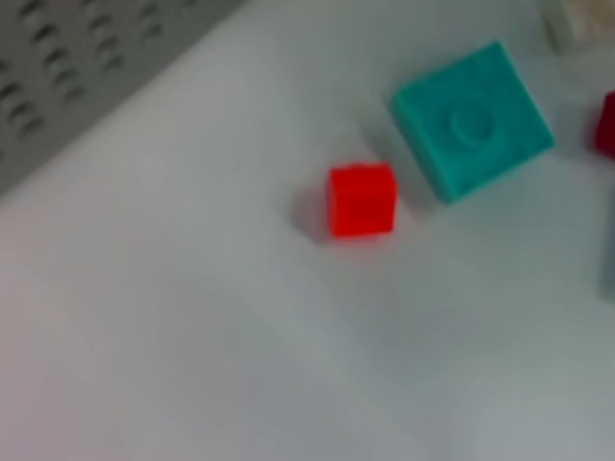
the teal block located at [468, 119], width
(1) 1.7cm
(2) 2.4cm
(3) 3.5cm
3
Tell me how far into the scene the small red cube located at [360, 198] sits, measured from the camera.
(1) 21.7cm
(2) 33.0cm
1
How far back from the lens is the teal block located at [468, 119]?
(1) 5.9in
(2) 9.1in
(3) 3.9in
2
